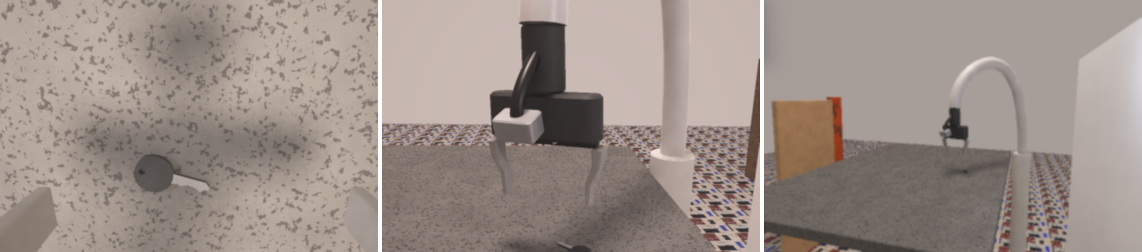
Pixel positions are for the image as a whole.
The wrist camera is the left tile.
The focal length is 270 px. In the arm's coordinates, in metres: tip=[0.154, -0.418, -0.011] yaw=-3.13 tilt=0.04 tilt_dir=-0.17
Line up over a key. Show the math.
Key: pixel (162, 175)
Spot straight below the gripper: (208, 134)
Offset right in the picture ≈ -0.027 m
Offset up in the picture ≈ -0.026 m
Picture right, in the arm's axes = (cos(yaw), sin(yaw)) = (cos(-3.13), sin(-3.13)) = (-1.000, -0.012)
Picture up, in the arm's axes = (-sin(yaw), cos(yaw)) = (0.012, -1.000)
Move = offset right × picture right + offset up × picture up = -0.027 × (-1.000, -0.012) + (-0.026) × (0.012, -1.000) = (0.027, 0.026) m
Target = tip + move = (0.154, -0.418) + (0.027, 0.026) = (0.181, -0.392) m
Length of the move = √(0.027² + 0.026²) = 0.037 m
Lined up before the move (within 0.02 m)? 0.037 ≥ 0.02, so no
